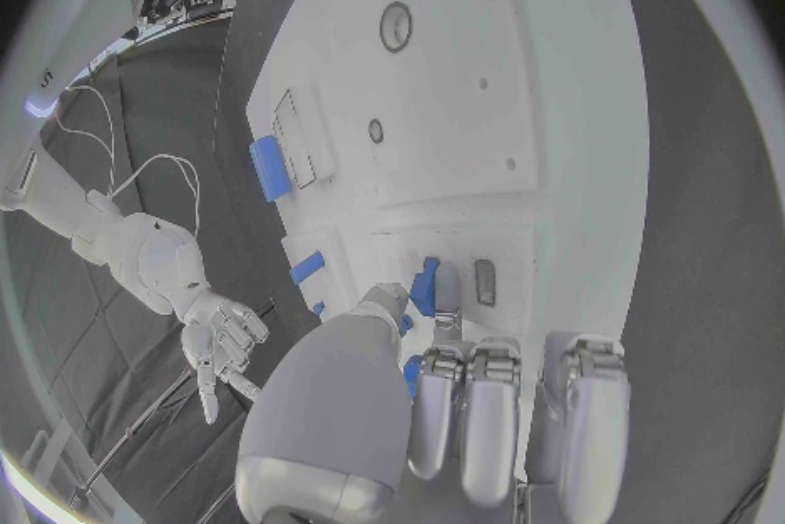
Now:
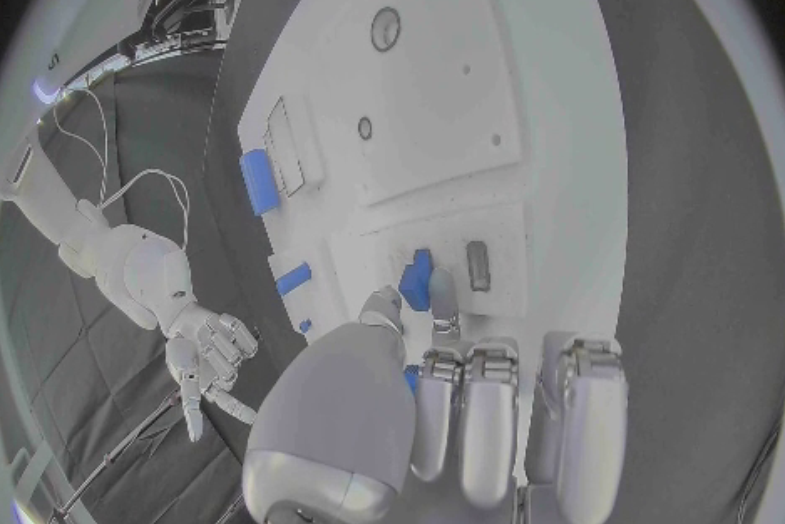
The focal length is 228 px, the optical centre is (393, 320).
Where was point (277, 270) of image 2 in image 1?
[290, 254]
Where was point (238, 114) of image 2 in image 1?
[246, 95]
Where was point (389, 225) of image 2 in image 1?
[400, 227]
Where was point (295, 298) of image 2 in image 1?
[309, 284]
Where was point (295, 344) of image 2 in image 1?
[309, 319]
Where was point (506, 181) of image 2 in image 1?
[518, 204]
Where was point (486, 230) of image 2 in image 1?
[495, 250]
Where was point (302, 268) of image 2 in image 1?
[315, 257]
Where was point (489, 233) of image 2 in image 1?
[498, 254]
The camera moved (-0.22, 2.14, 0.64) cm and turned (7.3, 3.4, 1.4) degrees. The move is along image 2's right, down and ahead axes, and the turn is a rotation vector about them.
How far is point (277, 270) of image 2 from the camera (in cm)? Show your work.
Same point in image 1: (290, 254)
Lens distortion: too large to triangulate
Estimated depth ≈ 28.9 cm
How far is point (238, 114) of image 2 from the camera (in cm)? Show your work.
Same point in image 1: (246, 95)
Lens distortion: too large to triangulate
Estimated depth ≈ 24.0 cm
